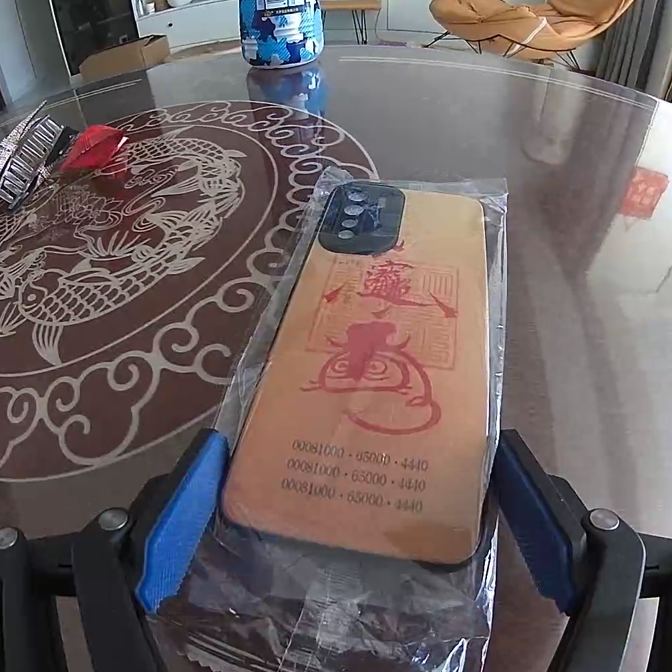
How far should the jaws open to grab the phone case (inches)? Best guess: 2.7 in.
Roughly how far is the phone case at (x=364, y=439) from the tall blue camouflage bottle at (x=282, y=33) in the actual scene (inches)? It comes to 15.3 in.
